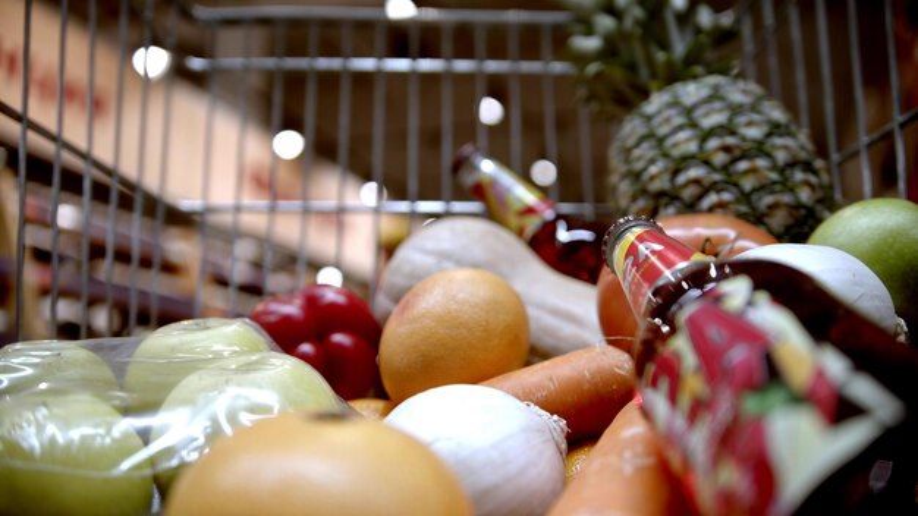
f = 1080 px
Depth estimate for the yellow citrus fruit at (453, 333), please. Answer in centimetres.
It's about 56.6 cm away.
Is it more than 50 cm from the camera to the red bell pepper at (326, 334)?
Yes
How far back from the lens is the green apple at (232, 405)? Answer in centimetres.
It's 43.3 cm away.
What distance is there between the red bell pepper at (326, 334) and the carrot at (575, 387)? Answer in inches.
approx 9.0 in
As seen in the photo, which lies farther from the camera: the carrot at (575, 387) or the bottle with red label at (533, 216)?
The farther one is the bottle with red label.
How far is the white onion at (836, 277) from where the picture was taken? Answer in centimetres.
The depth is 46.1 cm.
